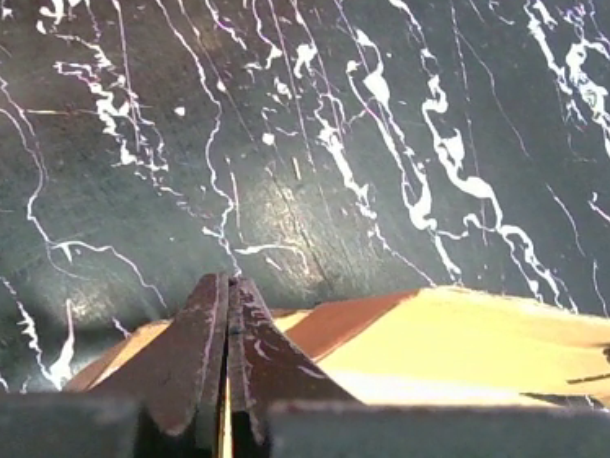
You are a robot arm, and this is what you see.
From the lens, the surface at 294,7 is about 350 mm away.
Out of the surface at 149,123 and the surface at 327,83, the one further from the camera is the surface at 327,83.
Of the surface at 54,276 and the surface at 539,129, the more distant from the viewpoint is the surface at 539,129.
The camera is separated from the surface at 434,74 by 392 mm.
By my estimate, the surface at 534,233 is 414 mm from the camera.
Taking depth into account, the surface at 539,129 and the surface at 534,233 are 70 mm apart.
The actual distance between the surface at 54,276 and the surface at 327,83 is close to 179 mm.
